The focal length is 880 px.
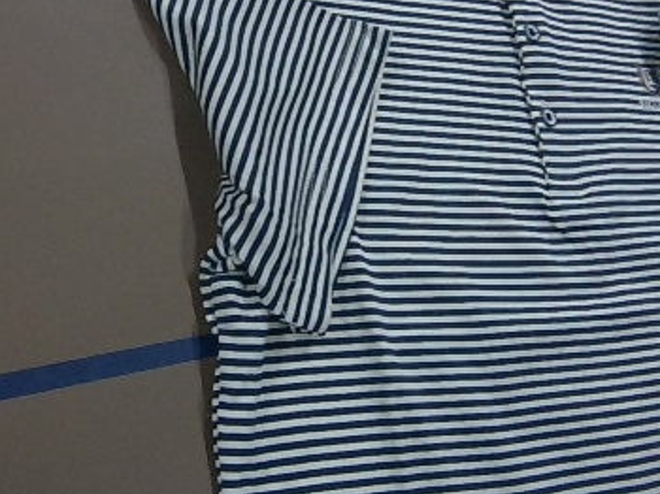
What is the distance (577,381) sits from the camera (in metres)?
0.461

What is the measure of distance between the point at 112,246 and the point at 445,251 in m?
0.168

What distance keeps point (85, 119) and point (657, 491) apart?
33.9 cm

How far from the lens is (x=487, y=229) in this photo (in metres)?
0.459

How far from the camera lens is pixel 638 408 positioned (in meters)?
0.475

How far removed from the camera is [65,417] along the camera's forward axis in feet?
1.122

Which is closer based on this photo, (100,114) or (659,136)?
(100,114)

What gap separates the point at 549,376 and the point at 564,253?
6.8 centimetres

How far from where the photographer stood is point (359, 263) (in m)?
0.414

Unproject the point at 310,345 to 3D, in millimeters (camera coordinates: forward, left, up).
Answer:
(398, 9, -44)

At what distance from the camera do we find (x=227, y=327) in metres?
0.376

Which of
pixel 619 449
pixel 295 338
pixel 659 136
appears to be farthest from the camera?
pixel 659 136

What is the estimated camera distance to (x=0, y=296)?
13.46 inches

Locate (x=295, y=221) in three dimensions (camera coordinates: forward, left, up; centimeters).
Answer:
(40.1, 1.6, 1.2)

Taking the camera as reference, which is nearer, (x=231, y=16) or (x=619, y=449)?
(x=231, y=16)

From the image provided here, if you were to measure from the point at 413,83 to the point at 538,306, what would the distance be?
0.132 m

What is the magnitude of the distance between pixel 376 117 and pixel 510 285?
0.359 ft

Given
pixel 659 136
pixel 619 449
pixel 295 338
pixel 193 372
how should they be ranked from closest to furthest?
pixel 193 372
pixel 295 338
pixel 619 449
pixel 659 136

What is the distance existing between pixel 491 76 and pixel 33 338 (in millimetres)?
284

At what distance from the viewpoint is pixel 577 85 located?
513 millimetres

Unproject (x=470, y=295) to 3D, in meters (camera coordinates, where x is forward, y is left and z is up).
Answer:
(0.444, -0.069, -0.024)

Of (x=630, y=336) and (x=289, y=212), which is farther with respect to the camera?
(x=630, y=336)

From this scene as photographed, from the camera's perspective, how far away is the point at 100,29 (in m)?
0.390
